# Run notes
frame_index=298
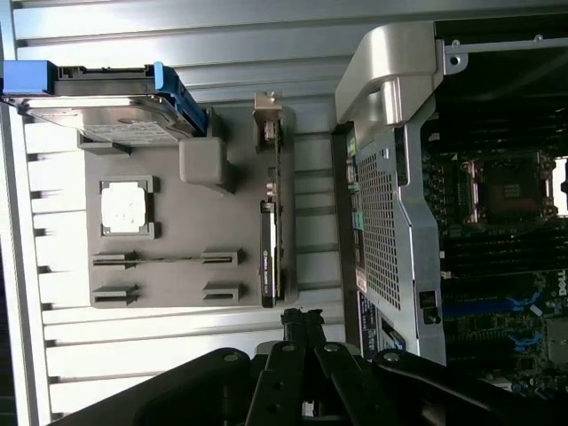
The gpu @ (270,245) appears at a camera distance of 29 centimetres.
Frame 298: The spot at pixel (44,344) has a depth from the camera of 37 centimetres.
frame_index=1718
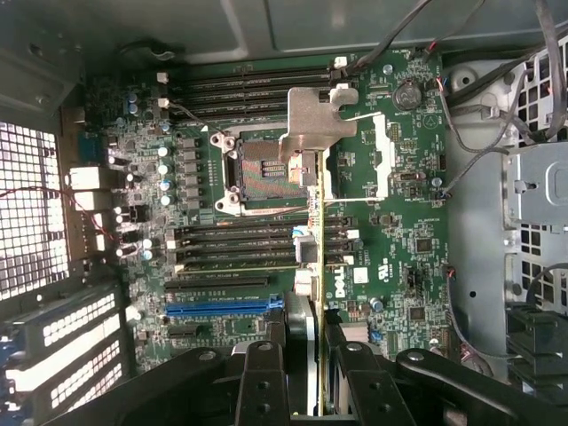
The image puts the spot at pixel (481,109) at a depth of 30 centimetres.
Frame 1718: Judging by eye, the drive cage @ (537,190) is 21 centimetres from the camera.
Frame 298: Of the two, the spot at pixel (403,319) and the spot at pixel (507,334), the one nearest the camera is the spot at pixel (403,319).
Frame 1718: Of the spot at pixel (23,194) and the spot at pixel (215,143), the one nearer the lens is the spot at pixel (23,194).
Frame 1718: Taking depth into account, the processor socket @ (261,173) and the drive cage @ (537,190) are 19 centimetres apart.
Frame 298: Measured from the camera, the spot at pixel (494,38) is 20 centimetres away.
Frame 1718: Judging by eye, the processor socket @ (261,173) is 29 centimetres from the camera.
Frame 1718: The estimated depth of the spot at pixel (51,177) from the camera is 26 centimetres.
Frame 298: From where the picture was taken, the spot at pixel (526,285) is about 36 centimetres away.
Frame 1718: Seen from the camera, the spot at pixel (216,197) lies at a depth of 30 centimetres.
